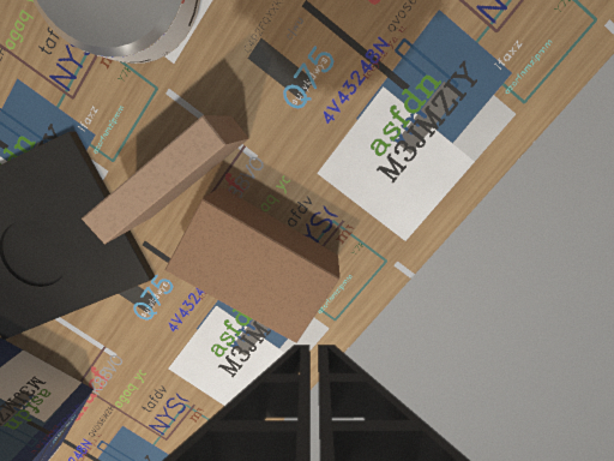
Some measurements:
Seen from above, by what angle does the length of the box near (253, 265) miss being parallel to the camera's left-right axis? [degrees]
31 deg.
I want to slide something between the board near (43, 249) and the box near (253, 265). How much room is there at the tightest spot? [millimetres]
31 mm.
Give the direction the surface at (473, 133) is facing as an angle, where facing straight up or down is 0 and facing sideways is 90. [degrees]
0 deg.
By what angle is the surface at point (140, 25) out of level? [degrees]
0 deg.
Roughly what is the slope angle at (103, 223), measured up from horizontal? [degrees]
0 deg.
